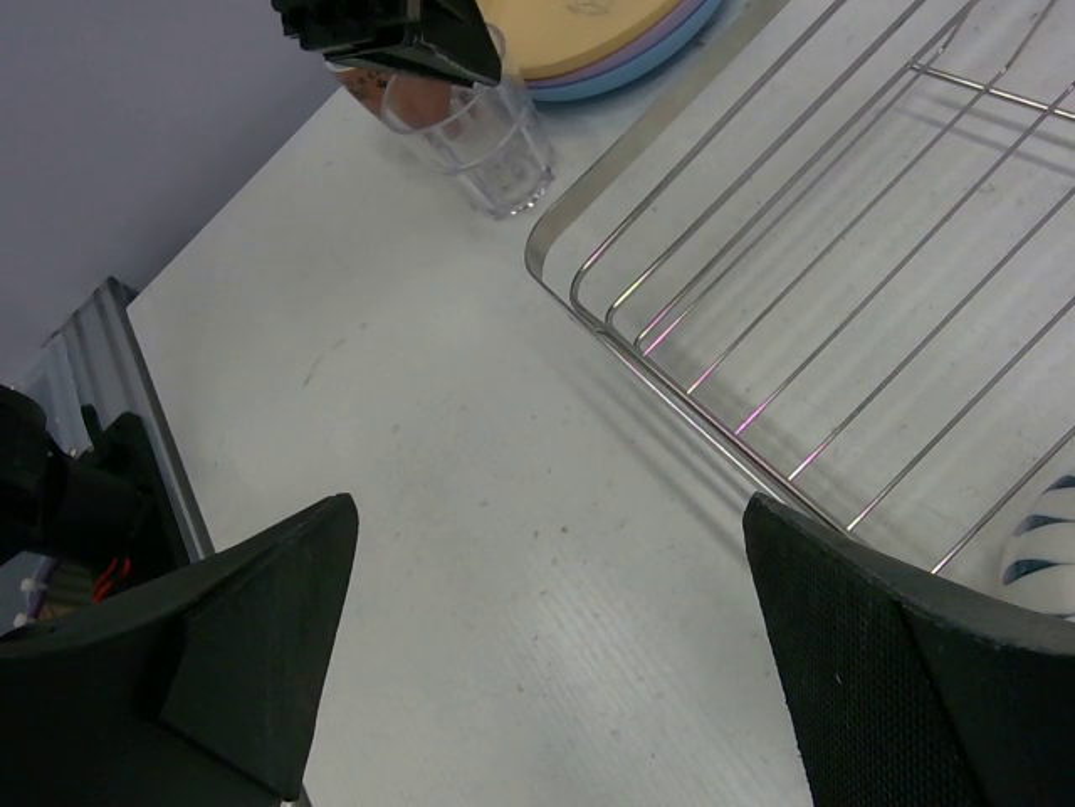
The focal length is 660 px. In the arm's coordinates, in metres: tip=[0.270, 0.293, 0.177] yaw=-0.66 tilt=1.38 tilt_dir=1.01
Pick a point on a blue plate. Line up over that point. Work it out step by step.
Blue plate: pixel (677, 41)
Where the gripper would land: (712, 617)
Offset right in the picture ≈ 0.023 m, after correcting for the viewing angle (in raw pixels, the point is left of the landing spot)
Offset up in the picture ≈ 0.337 m
Picture right, in the arm's axes = (cos(yaw), sin(yaw)) = (cos(-0.66), sin(-0.66)) = (0.790, -0.613)
Picture up, in the arm's axes = (-sin(yaw), cos(yaw)) = (0.613, 0.790)
Move = offset right × picture right + offset up × picture up = 0.023 × (0.790, -0.613) + 0.337 × (0.613, 0.790) = (0.225, 0.252) m
Goal = tip + move = (0.270, 0.293) + (0.225, 0.252) = (0.495, 0.545) m
Length of the move = √(0.225² + 0.252²) = 0.338 m
Already lined up (within 0.02 m)? 0.338 ≥ 0.02, so no
